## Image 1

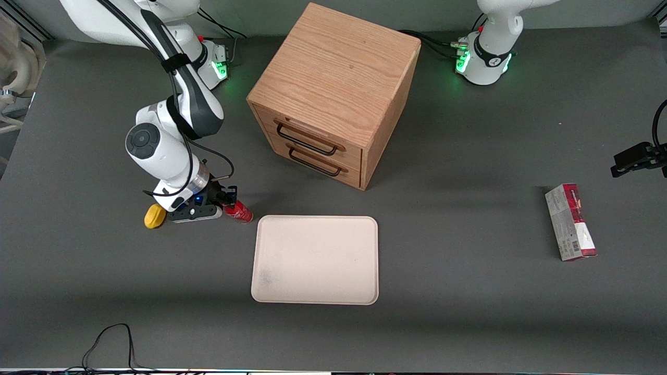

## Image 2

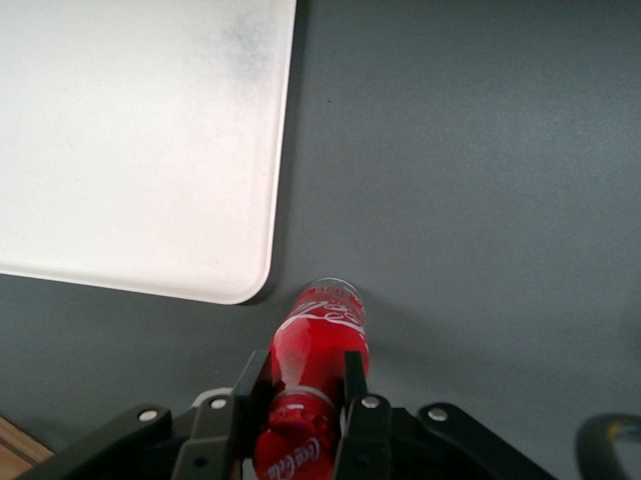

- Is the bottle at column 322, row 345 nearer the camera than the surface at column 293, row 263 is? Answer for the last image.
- yes
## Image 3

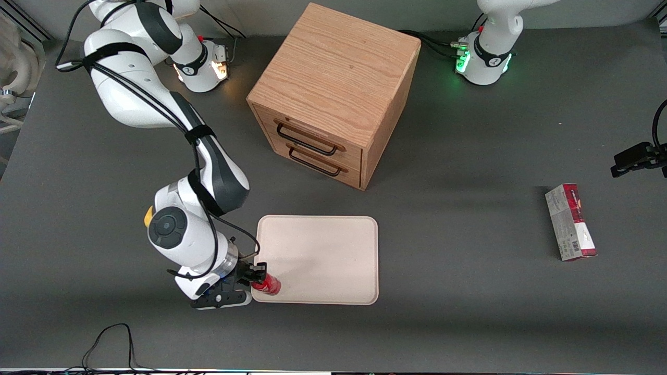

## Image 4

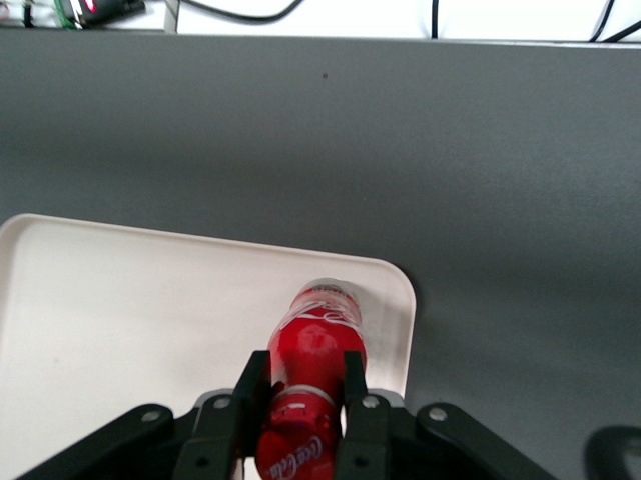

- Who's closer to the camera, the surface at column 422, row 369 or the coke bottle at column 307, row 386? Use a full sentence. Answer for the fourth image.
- Weighing the surface at column 422, row 369 against the coke bottle at column 307, row 386 for camera distance, the nearer is the coke bottle at column 307, row 386.
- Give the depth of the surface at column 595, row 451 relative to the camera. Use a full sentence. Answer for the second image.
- From the lens, the surface at column 595, row 451 is about 28.8cm away.
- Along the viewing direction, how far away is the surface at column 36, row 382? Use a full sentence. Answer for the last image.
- The distance from the camera to the surface at column 36, row 382 comes out to 35.1cm.
